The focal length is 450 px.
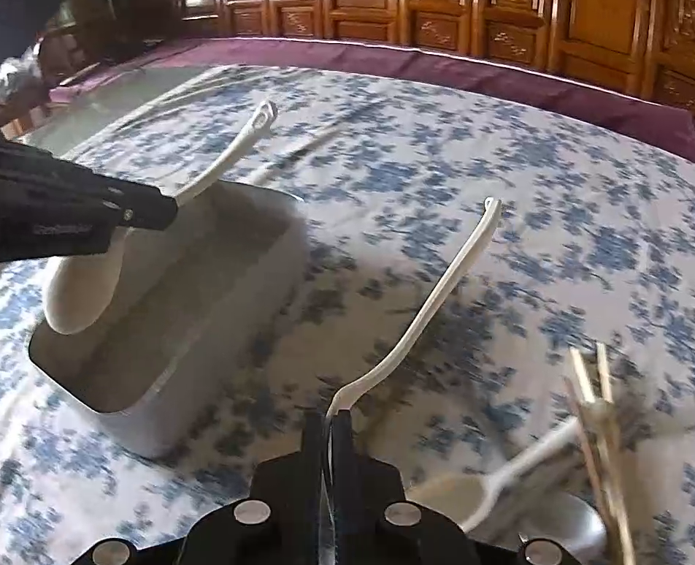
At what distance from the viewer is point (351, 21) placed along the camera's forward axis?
4.097 feet

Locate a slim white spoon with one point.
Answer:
(424,317)

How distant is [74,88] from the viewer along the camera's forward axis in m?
1.244

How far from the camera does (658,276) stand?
32.8cm

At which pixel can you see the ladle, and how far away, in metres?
(88,295), 0.172 metres

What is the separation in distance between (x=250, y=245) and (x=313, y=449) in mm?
283

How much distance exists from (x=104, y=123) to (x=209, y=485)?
26.28 inches

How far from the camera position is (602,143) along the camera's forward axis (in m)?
0.500

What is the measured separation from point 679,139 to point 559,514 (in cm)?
95.0

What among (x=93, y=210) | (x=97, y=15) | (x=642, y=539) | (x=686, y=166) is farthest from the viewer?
(x=97, y=15)

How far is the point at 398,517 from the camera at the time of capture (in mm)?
75

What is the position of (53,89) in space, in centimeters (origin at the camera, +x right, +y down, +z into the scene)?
(-108.5, -75.0, 131.3)

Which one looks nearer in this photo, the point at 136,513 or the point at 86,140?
the point at 136,513

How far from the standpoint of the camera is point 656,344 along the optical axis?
10.93 inches

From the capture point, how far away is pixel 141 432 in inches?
8.57

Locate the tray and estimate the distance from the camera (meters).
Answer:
(220, 376), 0.268 meters

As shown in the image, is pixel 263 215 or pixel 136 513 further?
pixel 263 215

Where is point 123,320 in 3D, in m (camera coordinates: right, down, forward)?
(-0.175, 0.028, 0.321)

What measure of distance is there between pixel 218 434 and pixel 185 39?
5.750 ft

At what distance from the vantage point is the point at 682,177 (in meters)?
0.450
